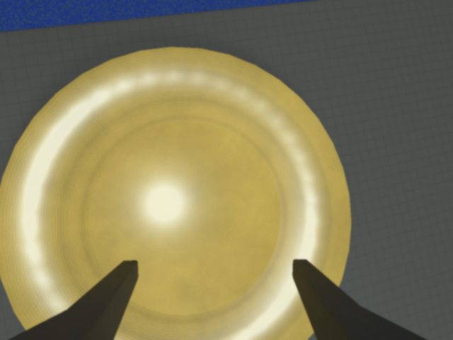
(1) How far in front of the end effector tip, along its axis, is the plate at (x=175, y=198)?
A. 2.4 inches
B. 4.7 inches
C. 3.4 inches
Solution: B. 4.7 inches
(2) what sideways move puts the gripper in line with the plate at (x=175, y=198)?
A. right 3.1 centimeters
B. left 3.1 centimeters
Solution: B. left 3.1 centimeters
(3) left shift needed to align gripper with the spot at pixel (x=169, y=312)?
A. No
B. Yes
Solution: B. Yes
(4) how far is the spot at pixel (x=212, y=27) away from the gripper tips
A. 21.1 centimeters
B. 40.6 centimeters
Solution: A. 21.1 centimeters
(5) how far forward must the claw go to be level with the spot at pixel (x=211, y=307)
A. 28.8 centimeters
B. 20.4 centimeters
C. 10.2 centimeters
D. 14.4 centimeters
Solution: C. 10.2 centimeters
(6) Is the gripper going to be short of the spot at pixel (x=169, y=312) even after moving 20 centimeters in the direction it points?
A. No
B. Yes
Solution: A. No
